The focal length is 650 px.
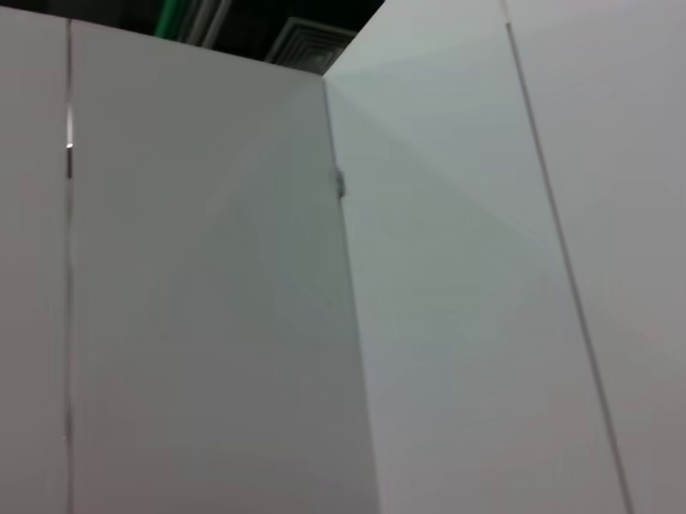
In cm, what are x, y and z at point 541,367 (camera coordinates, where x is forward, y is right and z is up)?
(68.4, 20.1, -11.4)

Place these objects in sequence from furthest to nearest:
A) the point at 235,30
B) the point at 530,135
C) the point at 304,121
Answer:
the point at 235,30
the point at 304,121
the point at 530,135

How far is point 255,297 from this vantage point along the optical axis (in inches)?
35.65

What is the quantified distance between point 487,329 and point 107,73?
0.61 m

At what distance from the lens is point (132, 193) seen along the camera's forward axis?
2.814ft

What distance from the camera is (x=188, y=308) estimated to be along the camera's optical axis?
0.85 meters

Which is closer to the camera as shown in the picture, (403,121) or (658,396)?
(658,396)

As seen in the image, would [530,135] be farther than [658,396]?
Yes

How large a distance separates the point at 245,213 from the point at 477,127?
353 millimetres

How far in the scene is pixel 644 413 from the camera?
1.922 ft

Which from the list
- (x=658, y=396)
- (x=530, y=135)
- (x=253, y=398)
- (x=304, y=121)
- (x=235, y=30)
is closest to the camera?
(x=658, y=396)

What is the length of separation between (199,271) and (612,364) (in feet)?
1.72

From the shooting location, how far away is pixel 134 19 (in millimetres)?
2995

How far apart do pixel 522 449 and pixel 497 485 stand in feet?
0.19

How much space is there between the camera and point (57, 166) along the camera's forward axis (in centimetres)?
81.9

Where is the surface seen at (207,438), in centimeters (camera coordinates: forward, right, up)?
(81.2, -17.8, -22.4)

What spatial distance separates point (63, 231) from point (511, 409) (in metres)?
0.57

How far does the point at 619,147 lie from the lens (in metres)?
0.62

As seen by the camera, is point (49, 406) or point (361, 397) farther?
point (361, 397)

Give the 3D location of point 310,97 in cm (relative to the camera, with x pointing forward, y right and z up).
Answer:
(106.5, -6.5, 26.4)

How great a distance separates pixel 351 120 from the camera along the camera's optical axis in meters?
1.02

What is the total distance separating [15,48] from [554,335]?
0.74 m

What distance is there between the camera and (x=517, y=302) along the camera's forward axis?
28.22 inches
